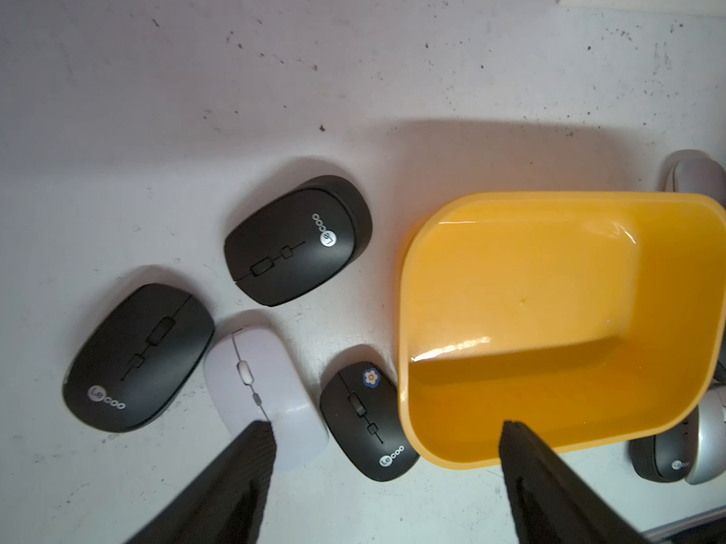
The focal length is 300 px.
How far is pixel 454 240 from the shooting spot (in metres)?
0.230

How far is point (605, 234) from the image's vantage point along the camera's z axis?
0.804 ft

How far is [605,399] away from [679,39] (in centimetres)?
28.1

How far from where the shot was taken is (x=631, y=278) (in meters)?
0.257

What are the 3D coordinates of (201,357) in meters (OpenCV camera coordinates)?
(-0.104, 0.051, 0.207)

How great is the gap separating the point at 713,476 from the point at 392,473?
35.3 centimetres

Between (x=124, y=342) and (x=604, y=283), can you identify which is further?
(x=604, y=283)

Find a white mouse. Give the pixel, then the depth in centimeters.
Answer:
(264,391), 21.1 centimeters

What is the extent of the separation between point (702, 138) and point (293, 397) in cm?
39.6

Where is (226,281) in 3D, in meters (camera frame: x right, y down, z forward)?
(-0.094, 0.006, 0.219)

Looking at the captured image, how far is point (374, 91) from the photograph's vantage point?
0.677 feet

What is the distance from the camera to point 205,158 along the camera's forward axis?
0.203 metres

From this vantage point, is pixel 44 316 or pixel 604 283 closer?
pixel 44 316

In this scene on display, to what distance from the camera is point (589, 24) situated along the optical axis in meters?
0.214

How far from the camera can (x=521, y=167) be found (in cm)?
22.8

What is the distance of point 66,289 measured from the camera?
0.207 metres

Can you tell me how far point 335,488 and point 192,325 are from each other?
17.3cm

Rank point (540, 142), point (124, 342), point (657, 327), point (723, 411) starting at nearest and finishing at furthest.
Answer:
1. point (124, 342)
2. point (540, 142)
3. point (657, 327)
4. point (723, 411)
